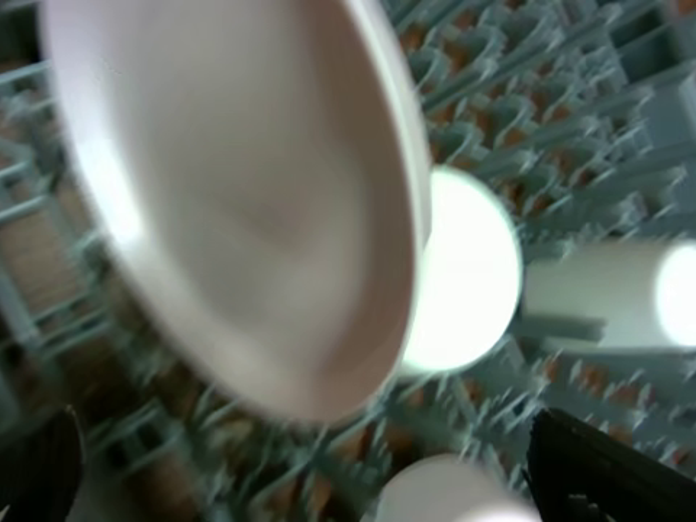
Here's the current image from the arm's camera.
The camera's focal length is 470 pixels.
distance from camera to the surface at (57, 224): 0.233 meters
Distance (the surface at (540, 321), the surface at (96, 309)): 0.257 meters
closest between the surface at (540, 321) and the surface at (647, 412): The surface at (540, 321)
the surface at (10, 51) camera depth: 0.220 meters
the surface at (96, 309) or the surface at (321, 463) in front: The surface at (96, 309)
